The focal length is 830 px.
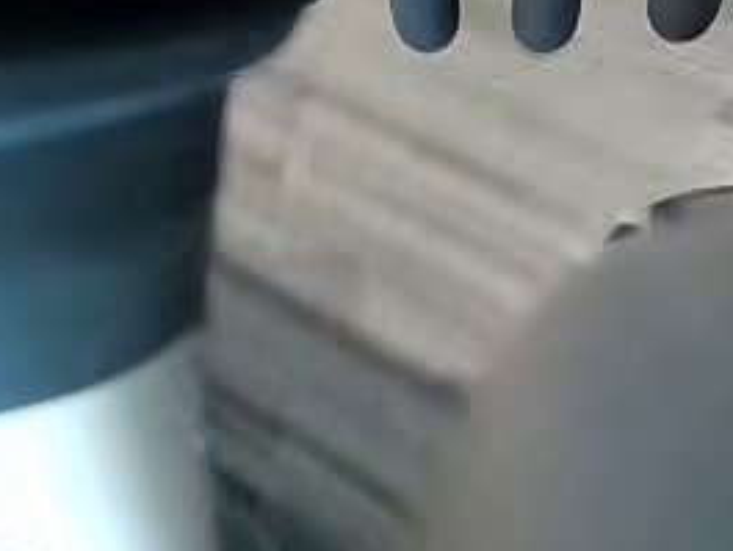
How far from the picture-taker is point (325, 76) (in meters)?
0.835

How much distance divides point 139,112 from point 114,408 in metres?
0.028

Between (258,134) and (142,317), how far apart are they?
850 mm

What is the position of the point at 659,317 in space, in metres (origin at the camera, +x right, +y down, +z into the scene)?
(0.046, 0.007, 0.126)

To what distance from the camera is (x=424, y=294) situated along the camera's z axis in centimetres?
78.9

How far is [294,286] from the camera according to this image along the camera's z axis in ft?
2.937

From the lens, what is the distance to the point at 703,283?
0.128 meters

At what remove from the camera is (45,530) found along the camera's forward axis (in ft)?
0.267

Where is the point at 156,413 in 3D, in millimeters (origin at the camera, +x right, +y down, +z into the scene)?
(-18, 12, 80)

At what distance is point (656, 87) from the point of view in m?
0.620

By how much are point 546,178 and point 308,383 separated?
0.354 m

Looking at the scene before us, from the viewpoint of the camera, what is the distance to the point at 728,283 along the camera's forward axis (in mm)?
126

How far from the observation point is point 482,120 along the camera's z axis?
72.5cm

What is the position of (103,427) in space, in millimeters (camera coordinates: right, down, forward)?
(-22, 13, 77)

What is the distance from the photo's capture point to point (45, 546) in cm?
8.3

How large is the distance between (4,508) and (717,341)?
3.63 inches
